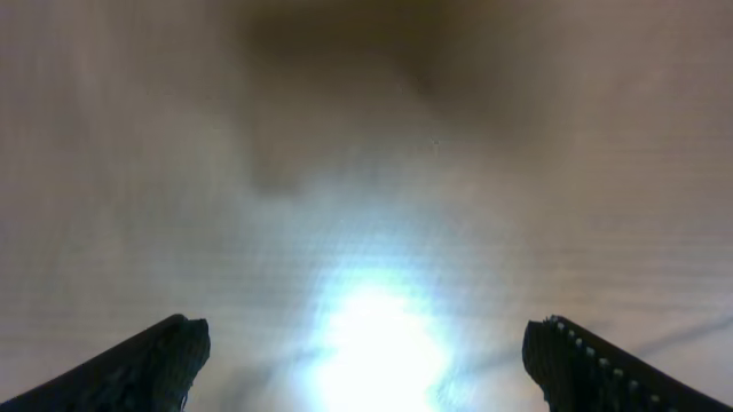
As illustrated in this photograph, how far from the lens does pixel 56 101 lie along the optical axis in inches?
6.23

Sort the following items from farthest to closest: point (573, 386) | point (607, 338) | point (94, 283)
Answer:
point (607, 338), point (94, 283), point (573, 386)

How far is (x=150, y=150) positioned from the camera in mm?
165

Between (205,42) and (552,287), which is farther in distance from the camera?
(552,287)

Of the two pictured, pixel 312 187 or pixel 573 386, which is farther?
pixel 312 187

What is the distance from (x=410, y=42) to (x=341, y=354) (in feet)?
0.509

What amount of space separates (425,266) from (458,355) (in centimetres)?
5.5

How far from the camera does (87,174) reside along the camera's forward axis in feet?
0.544

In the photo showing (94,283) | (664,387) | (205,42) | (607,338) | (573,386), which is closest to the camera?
(664,387)

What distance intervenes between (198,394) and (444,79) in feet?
0.659

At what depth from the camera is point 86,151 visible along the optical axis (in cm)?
16.4

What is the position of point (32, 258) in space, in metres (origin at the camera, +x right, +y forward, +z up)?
(-0.158, 0.173, -0.024)

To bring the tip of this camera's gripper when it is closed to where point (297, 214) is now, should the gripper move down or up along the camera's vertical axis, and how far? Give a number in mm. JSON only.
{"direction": "up", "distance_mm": 30}

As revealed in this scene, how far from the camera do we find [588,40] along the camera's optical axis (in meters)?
0.166

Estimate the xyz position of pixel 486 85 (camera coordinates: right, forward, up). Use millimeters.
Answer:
(53, 167, 55)

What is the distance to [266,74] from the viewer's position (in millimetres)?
161

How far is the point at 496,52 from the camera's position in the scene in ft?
0.539

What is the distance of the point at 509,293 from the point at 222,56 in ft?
0.580

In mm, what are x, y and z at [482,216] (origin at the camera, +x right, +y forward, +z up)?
(55, 181, -5)

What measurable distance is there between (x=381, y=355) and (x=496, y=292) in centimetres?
6.8

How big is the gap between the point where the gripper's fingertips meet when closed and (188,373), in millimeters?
48

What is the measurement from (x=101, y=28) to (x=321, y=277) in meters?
0.143

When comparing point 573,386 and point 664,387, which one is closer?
point 664,387

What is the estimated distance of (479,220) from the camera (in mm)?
182

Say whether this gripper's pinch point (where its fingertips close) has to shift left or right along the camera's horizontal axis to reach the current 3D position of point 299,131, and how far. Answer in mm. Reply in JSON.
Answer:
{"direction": "left", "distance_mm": 30}

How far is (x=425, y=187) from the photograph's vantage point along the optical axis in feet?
0.579

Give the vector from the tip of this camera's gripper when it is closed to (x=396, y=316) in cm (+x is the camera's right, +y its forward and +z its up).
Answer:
(1.5, 9.5, -2.3)
